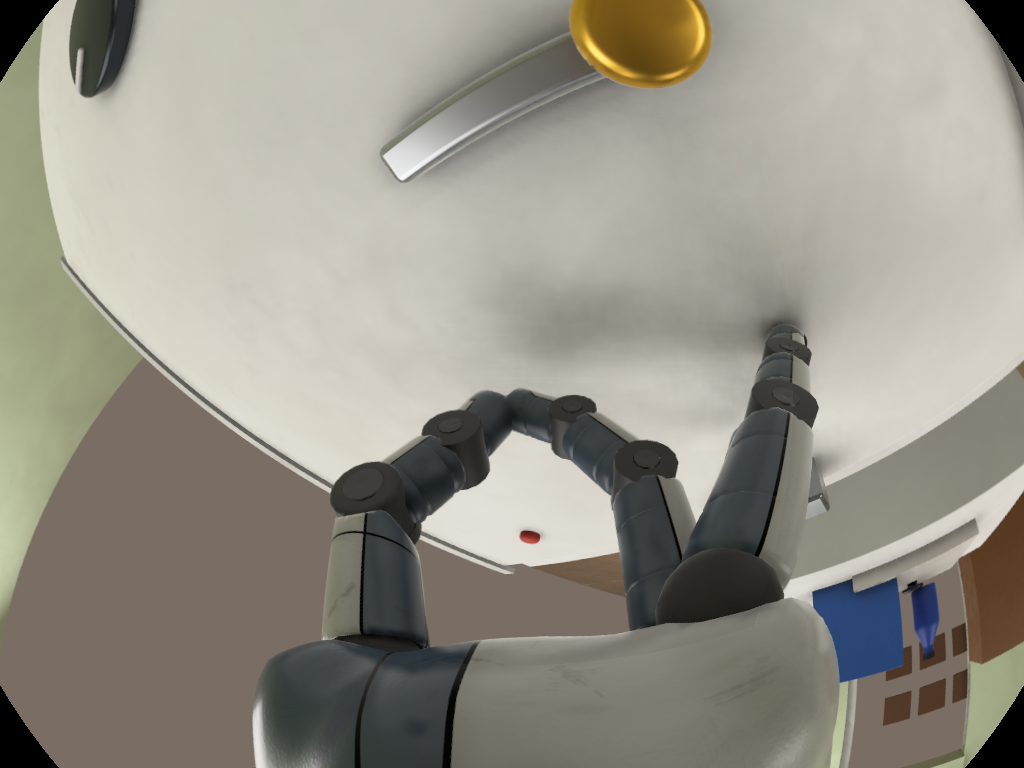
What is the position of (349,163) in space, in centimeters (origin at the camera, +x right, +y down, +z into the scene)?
(-5.5, -7.5, 9.7)

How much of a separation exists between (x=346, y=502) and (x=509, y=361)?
8.9cm

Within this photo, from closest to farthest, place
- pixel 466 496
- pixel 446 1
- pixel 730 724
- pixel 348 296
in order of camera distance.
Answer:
1. pixel 730 724
2. pixel 446 1
3. pixel 348 296
4. pixel 466 496

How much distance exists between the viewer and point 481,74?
0.07 meters

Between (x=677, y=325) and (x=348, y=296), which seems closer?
(x=677, y=325)

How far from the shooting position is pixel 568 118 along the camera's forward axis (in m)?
0.08

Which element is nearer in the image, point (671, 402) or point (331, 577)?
point (331, 577)

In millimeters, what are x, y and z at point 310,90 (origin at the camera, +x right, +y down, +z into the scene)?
(-67, -97, 77)

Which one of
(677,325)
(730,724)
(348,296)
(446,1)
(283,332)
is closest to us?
(730,724)

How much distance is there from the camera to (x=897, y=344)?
0.09 m

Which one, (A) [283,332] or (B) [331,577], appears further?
(A) [283,332]

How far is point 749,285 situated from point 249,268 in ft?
0.71

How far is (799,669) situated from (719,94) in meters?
0.12

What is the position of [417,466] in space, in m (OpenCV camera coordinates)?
(-0.027, 0.023, 0.097)

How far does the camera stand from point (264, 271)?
5.49 inches

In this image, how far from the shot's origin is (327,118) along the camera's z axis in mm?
85

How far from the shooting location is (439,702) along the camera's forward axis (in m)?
0.02

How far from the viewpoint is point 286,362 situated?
7.47 inches

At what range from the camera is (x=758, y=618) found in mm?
26

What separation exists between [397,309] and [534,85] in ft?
0.34

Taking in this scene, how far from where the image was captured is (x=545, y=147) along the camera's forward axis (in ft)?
0.28

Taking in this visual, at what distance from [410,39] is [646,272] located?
104mm

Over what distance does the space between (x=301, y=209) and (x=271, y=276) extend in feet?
0.15
